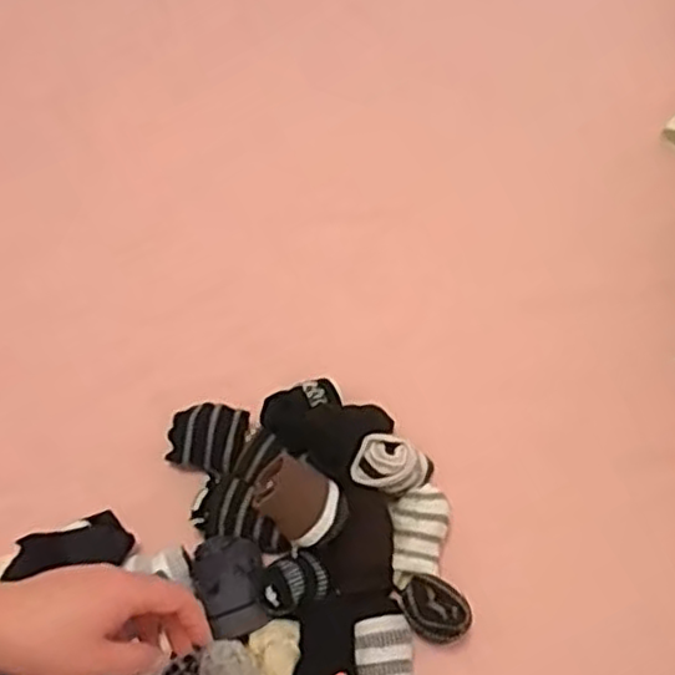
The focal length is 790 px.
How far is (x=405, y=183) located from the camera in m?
0.910

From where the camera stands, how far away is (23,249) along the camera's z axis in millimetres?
924

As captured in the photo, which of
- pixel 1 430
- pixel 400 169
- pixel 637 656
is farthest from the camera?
pixel 400 169

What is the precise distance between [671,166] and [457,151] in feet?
0.799

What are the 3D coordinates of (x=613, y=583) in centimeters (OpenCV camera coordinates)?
(25.9, 23.0, 72.5)

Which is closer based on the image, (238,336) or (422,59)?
(238,336)

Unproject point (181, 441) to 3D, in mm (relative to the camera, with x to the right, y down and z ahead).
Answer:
(-149, 100, 758)

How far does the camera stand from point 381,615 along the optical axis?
2.283ft

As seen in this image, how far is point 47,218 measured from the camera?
935mm

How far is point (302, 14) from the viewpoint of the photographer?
96.9 cm

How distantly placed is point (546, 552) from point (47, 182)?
2.256 ft

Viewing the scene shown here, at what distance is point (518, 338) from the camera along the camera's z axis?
865mm

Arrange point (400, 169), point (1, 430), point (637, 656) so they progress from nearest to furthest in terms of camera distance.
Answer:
point (637, 656)
point (1, 430)
point (400, 169)

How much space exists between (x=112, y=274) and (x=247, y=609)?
41.4 centimetres

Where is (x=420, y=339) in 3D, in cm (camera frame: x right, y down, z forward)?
(9.1, 0.2, 87.0)

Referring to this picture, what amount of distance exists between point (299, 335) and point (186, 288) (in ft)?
0.452

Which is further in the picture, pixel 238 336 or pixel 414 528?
pixel 238 336

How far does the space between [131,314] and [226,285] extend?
109 mm

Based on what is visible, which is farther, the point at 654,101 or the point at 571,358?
the point at 654,101

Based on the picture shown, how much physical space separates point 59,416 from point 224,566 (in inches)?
10.19

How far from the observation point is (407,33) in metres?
0.986

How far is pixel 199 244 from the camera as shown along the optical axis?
2.950 ft

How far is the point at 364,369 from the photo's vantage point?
85.6 centimetres
